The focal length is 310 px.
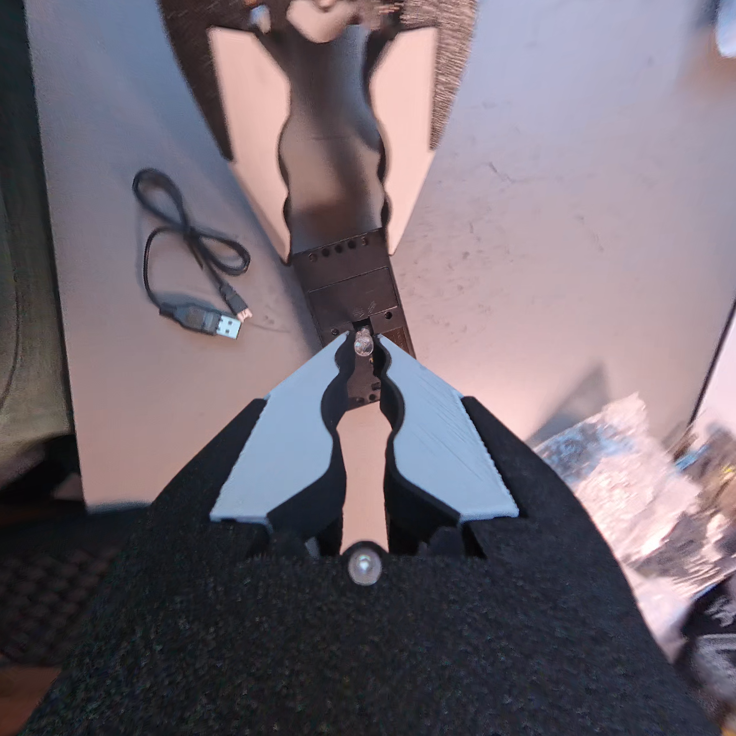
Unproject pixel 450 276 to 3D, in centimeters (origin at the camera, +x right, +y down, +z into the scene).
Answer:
(5.8, -6.4, 21.8)

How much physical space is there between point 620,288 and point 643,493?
0.516ft

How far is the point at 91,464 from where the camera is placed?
0.222m

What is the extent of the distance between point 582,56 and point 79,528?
1.504ft

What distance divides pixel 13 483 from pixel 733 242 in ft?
2.217

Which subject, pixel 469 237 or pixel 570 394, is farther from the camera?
pixel 570 394

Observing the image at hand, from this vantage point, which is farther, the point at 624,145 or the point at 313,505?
the point at 624,145

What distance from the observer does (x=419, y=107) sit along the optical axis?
12.7 cm

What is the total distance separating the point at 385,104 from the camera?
0.125 meters

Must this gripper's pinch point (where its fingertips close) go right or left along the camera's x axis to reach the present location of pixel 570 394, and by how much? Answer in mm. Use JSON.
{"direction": "right", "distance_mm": 166}

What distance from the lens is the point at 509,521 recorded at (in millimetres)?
63

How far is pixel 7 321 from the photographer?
0.161m

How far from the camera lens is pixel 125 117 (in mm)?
174

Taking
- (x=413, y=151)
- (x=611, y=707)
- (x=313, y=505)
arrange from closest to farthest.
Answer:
1. (x=611, y=707)
2. (x=313, y=505)
3. (x=413, y=151)

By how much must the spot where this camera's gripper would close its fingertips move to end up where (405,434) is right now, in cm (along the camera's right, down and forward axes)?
(1.0, 3.2, -7.0)

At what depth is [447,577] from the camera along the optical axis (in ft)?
0.165

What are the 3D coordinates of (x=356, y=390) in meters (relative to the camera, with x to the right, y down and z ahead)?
(-0.008, 0.015, 0.205)

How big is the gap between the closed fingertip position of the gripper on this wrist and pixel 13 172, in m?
0.212

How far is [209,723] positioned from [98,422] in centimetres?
24.6

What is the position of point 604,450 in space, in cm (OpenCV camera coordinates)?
(17.7, 6.2, 23.1)

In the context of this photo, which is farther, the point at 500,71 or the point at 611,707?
the point at 500,71

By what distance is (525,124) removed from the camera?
0.197 meters

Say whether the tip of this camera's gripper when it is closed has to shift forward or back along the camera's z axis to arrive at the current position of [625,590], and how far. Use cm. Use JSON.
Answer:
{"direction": "back", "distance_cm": 10.0}

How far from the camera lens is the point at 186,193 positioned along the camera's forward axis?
0.187 m

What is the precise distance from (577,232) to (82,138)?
0.315 meters

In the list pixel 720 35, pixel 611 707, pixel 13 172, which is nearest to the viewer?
pixel 611 707

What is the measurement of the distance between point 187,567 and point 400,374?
7.5 cm
